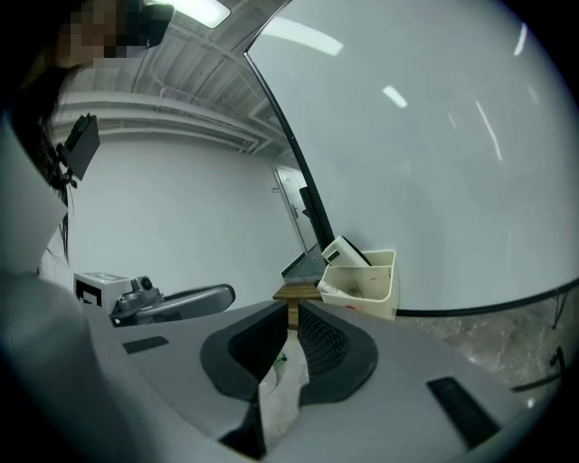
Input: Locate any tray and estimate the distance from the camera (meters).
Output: (366, 299), 0.16 meters
